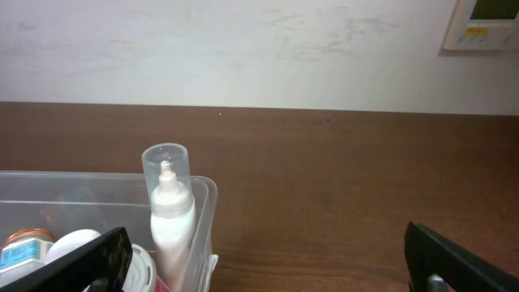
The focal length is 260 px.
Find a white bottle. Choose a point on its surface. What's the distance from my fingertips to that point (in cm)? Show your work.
Where the fingertips would meet: pixel (256, 241), depth ~ 9.5 cm
White bottle: pixel (173, 215), depth ~ 18.5 cm
Forward = object depth - fingertip depth = 18.5 - 9.5 = 9.0 cm
Right of the fingertips ~ -5.8 cm
Down from the fingertips ~ 1.5 cm
Straight-line distance = sqrt(forward**2 + right**2 + down**2) = sqrt(9.0**2 + (-5.8)**2 + 1.5**2) = 10.8 cm
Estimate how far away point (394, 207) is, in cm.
34.4
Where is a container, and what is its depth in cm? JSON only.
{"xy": [67, 202], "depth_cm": 25.1}
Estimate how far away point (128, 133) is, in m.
0.517
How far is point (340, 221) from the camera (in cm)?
32.3
